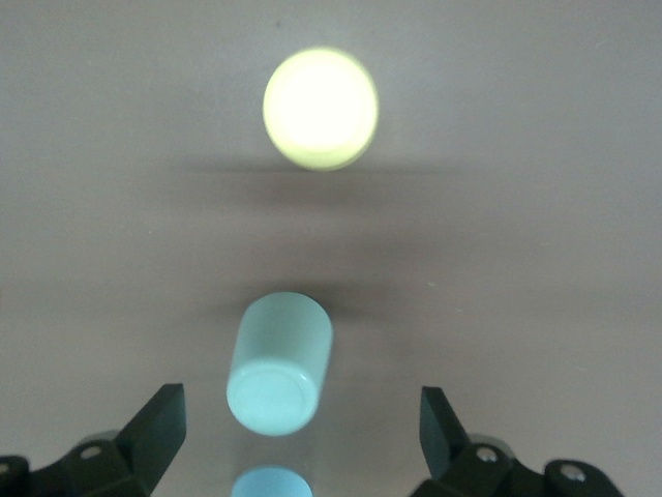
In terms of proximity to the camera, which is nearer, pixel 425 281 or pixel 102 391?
pixel 425 281

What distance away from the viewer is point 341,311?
12.55 inches

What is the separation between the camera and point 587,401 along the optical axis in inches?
13.67

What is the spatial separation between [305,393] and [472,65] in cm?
24.0

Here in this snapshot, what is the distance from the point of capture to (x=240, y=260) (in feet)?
1.001

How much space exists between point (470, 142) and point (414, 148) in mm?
40

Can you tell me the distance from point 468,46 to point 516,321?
0.211 meters

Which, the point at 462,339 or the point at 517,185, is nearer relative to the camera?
the point at 517,185

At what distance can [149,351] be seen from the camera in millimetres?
326

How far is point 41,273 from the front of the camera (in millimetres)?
305

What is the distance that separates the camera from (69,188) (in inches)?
11.30

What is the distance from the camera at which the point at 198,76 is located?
0.267 m

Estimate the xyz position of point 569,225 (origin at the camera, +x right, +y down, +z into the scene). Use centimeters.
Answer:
(17.9, -1.9, 30.1)

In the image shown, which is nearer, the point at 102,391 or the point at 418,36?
the point at 418,36

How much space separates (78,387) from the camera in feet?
1.100

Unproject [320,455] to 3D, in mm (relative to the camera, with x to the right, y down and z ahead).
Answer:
(-12, 185, 360)

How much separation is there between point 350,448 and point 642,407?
261 mm

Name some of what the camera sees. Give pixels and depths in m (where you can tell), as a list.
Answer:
- yellow cup (322, 108): 0.193 m
- light blue cup (272, 484)
- green cup (279, 362): 0.241 m
